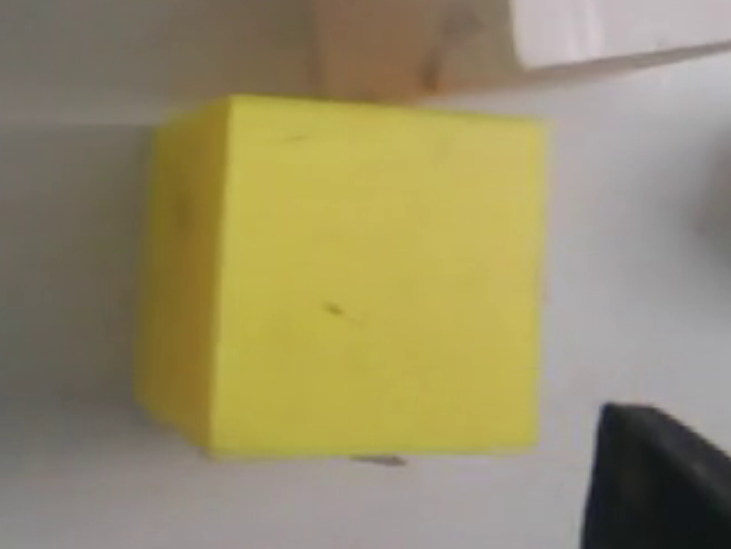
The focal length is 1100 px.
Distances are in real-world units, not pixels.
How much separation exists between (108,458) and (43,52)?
85 millimetres

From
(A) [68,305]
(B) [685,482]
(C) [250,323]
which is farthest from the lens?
(A) [68,305]

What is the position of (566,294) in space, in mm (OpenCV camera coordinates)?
(47, 4, 273)

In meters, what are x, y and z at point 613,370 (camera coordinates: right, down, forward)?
(0.059, 0.023, 0.279)

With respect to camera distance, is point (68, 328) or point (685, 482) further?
point (68, 328)

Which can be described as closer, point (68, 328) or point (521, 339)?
point (521, 339)

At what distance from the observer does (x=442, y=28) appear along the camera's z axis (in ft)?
0.627

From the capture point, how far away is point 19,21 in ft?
0.713

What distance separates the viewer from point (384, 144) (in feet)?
0.610

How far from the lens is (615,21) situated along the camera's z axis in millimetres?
180

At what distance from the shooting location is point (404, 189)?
18.8 centimetres

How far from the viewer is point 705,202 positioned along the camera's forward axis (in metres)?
0.289

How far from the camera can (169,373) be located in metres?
0.203

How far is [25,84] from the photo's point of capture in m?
0.218

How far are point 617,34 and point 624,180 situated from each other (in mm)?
103

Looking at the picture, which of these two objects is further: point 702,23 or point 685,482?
point 702,23

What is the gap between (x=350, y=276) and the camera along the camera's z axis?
7.26 inches

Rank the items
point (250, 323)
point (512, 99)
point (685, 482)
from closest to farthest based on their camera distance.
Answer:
point (685, 482) < point (250, 323) < point (512, 99)

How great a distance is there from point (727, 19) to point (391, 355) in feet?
0.257

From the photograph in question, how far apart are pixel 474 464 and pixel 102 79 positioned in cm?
12.2

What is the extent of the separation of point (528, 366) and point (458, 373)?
0.044 feet

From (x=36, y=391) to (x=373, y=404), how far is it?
0.076m

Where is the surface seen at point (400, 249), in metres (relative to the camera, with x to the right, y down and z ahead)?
(0.006, -0.004, 0.188)
